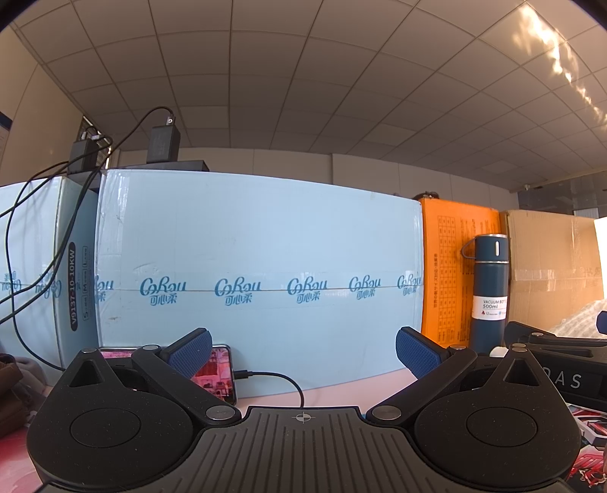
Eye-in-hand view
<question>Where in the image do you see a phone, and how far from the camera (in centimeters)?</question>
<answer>(218, 374), 29.1 centimeters</answer>
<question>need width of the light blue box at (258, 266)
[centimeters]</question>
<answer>23.6 centimeters</answer>
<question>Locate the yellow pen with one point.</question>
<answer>not in view</answer>
